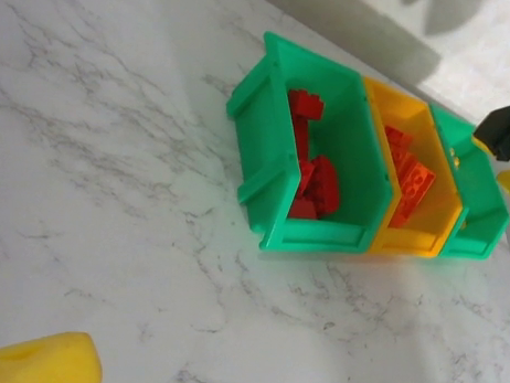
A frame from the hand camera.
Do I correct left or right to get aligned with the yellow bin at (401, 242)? Right for the yellow bin at (401, 242).
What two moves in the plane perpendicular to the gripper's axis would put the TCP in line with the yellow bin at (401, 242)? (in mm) Move 87 mm to the right and 165 mm down.
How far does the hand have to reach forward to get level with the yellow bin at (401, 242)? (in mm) Looks like 313 mm.
